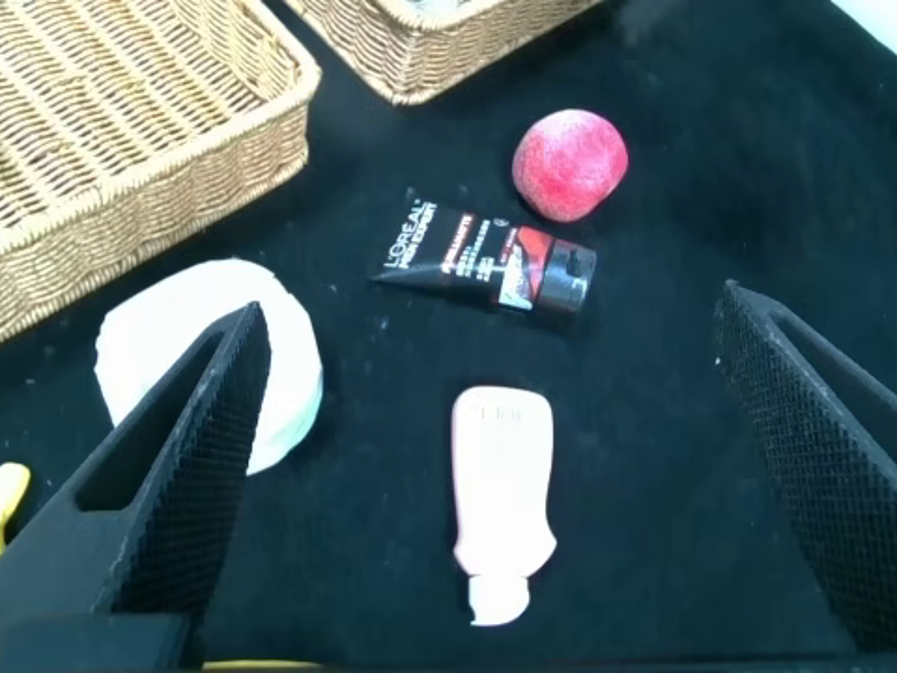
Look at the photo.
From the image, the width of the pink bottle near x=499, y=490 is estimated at 5 cm.
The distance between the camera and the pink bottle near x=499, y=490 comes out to 30 cm.
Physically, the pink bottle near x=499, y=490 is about 11 cm in length.
